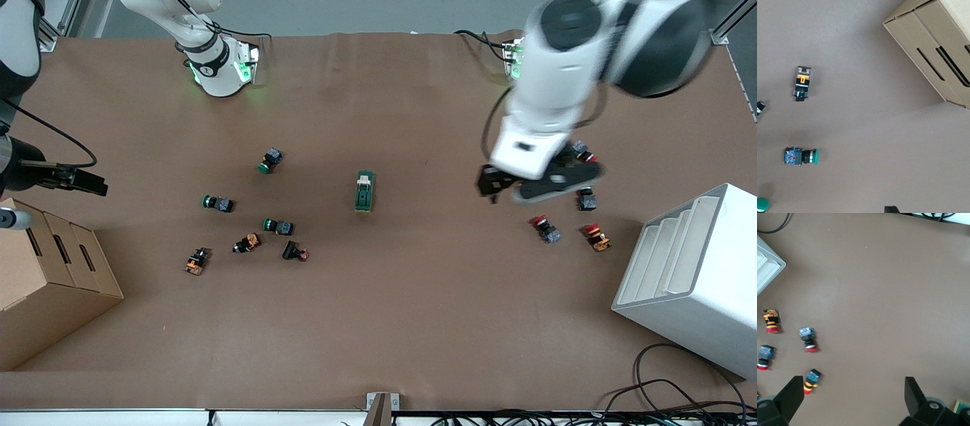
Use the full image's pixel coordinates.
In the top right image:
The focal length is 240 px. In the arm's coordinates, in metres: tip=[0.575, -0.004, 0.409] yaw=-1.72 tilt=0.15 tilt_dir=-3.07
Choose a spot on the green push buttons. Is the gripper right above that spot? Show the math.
Green push buttons: pixel (801, 156)
Going straight down, the gripper lands at: (817, 103)
Gap right in the image: about -0.040 m
Gap up in the image: about -0.122 m
Image right, in the arm's axes = (cos(yaw), sin(yaw)) = (cos(-1.72), sin(-1.72)) = (-0.149, -0.989)
Image up, in the arm's axes = (-sin(yaw), cos(yaw)) = (0.989, -0.149)
Move = gap right * image right + gap up * image up = -0.040 * (-0.149, -0.989) + (-0.122) * (0.989, -0.149) = (-0.115, 0.058) m
Target = tip + move = (0.575, -0.004) + (-0.115, 0.058) = (0.460, 0.054) m
Length of the move = sqrt((-0.115)^2 + 0.058^2) = 0.129 m
Lined up (within 0.02 m)? 0.129 >= 0.02, so no
